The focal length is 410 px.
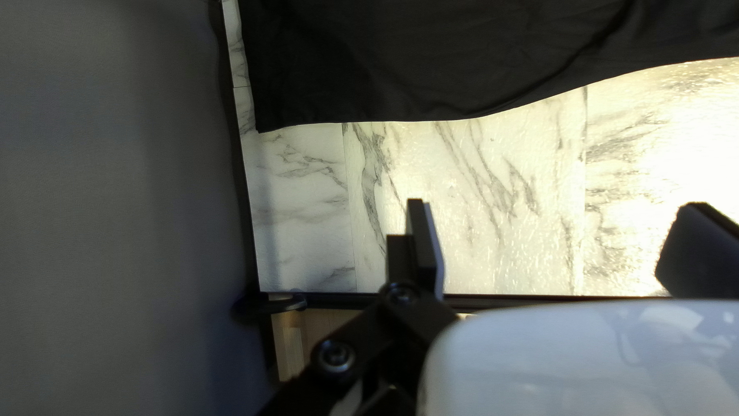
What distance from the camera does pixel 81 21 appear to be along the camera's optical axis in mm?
404

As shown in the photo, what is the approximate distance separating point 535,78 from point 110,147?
0.482m

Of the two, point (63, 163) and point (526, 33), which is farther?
point (526, 33)

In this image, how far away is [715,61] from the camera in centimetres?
45.8

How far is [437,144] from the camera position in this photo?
546 millimetres

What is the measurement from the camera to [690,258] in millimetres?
133

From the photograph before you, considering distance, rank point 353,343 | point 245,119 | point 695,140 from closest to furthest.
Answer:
point 353,343, point 695,140, point 245,119

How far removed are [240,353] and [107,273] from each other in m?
0.285

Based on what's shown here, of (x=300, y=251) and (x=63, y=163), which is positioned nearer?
(x=63, y=163)

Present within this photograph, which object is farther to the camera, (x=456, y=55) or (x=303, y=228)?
(x=303, y=228)

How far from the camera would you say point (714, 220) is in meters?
0.126

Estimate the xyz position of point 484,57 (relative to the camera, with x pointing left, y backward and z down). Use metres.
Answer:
(-0.138, -0.510, -0.197)

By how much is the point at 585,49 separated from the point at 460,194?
22.1 centimetres

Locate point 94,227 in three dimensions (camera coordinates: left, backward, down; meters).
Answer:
(0.276, -0.414, 0.009)

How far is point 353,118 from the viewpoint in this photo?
0.562m

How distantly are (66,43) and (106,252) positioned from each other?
0.203 metres

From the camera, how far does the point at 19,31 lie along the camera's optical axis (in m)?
0.353

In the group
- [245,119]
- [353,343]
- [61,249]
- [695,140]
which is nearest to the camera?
[353,343]

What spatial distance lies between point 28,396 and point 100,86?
29.5 cm

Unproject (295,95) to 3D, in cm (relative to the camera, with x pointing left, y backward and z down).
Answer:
(10.4, -57.3, -16.9)

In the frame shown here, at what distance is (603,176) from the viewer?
0.509m

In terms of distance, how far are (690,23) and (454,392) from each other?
21.90 inches

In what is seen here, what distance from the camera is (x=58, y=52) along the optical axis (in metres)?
0.384
